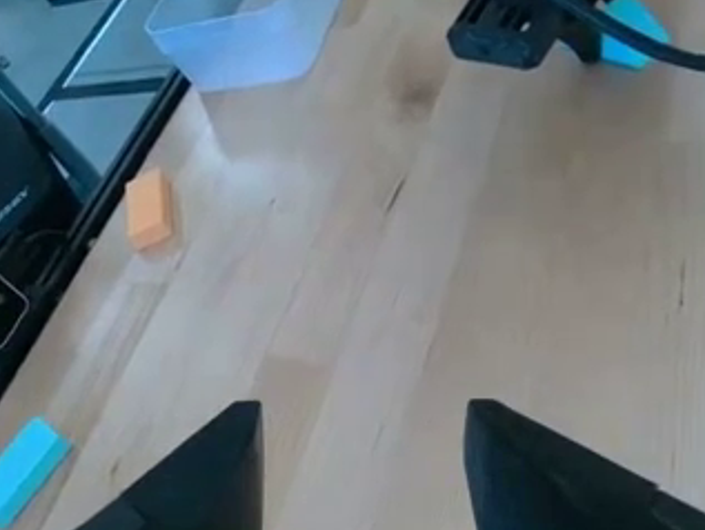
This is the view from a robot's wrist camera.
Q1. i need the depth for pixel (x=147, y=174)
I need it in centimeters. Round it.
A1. approximately 54 centimeters

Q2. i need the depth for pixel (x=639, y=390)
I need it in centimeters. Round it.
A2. approximately 33 centimeters

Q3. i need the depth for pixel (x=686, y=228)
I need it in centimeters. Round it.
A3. approximately 37 centimeters

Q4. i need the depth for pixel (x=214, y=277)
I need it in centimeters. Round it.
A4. approximately 46 centimeters

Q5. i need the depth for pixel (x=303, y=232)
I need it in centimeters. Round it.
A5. approximately 46 centimeters

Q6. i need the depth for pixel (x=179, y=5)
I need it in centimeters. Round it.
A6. approximately 60 centimeters

